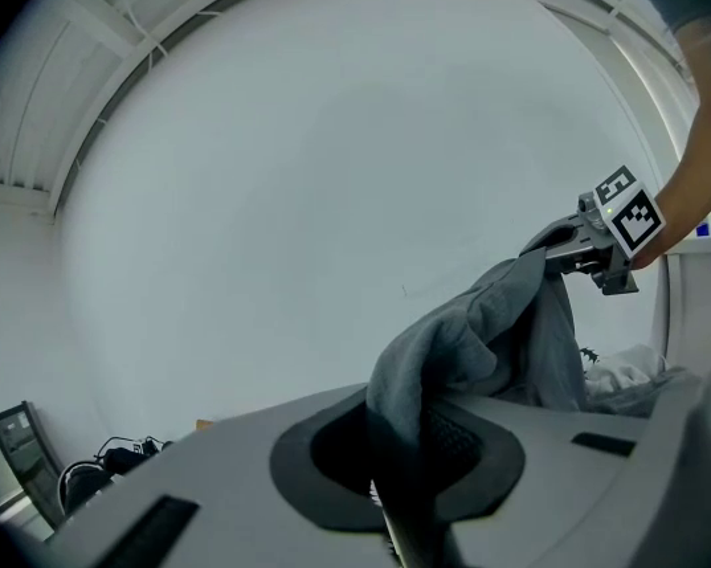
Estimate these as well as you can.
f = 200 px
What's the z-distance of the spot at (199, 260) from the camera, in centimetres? Around 44.7 centimetres.
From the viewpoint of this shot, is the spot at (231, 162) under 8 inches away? No
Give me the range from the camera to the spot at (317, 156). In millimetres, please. The depth is 387 millimetres.
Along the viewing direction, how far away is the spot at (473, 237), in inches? Looks like 13.4 inches.
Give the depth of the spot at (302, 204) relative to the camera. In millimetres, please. About 395 millimetres.
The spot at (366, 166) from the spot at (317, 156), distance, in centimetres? approx 11.1 centimetres
